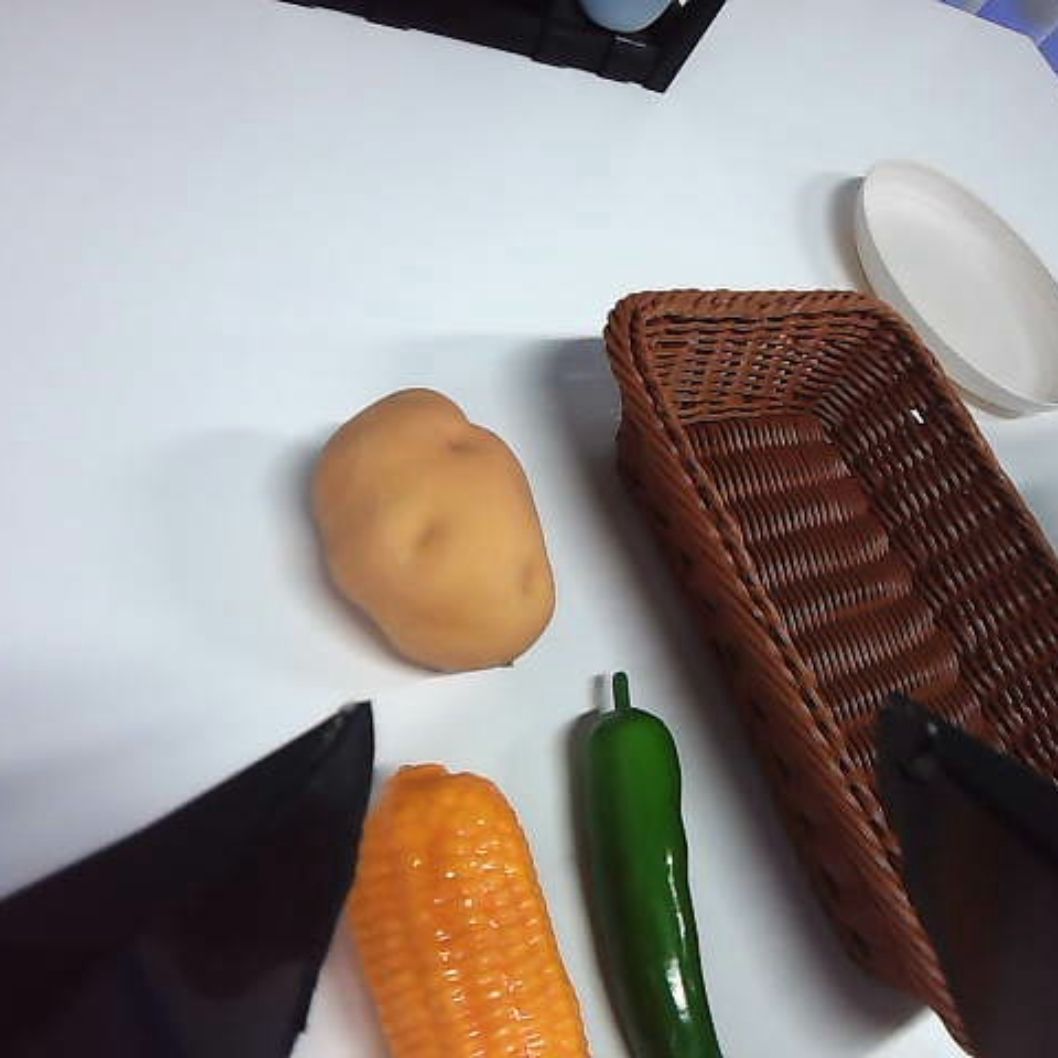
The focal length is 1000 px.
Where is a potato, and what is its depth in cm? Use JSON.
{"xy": [422, 497], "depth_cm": 29.1}
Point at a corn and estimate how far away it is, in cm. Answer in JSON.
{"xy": [446, 913], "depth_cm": 24.7}
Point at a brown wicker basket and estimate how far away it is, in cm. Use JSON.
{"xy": [858, 552], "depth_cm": 45.8}
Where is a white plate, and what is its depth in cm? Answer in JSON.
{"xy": [942, 254], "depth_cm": 69.7}
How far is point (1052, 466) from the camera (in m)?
0.636
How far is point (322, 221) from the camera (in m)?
0.412
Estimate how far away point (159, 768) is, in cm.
27.7
